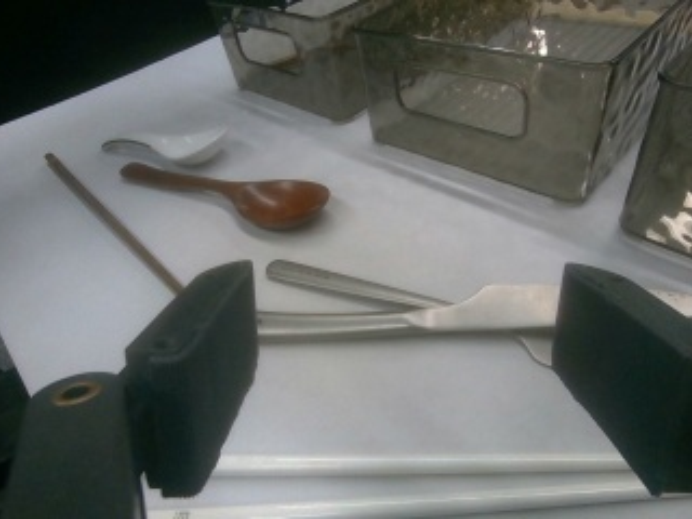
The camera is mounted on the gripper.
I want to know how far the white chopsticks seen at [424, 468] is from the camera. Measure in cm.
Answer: The depth is 16.4cm.
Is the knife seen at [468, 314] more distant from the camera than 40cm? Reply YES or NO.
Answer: NO
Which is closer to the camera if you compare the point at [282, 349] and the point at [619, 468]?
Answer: The point at [619, 468] is the nearer one.
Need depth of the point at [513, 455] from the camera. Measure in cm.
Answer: The depth is 16.2cm.
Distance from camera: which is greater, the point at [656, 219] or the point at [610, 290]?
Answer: The point at [656, 219] sits farther back.
